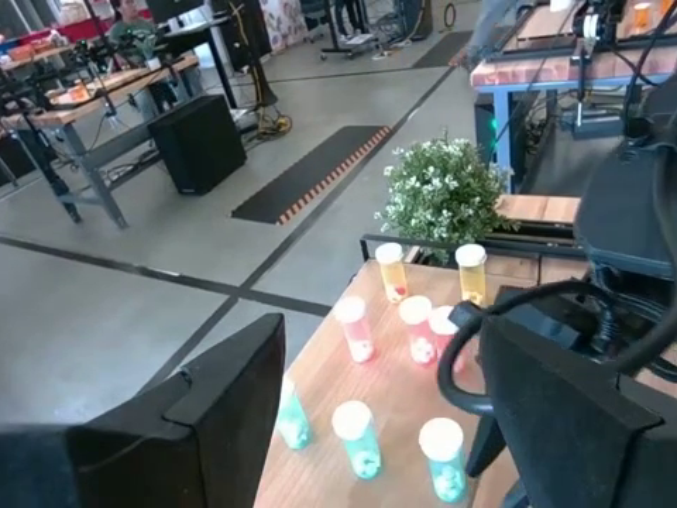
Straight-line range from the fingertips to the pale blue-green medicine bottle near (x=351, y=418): 0.22 meters.
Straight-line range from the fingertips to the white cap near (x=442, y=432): 0.21 meters.
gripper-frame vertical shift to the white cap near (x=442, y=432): Down: 0.15 meters.
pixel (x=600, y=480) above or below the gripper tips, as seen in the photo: Below.
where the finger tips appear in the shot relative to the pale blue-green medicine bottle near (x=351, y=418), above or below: Above.
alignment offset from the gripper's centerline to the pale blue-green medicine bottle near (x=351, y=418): Left: 0.01 meters, then down: 0.16 meters.
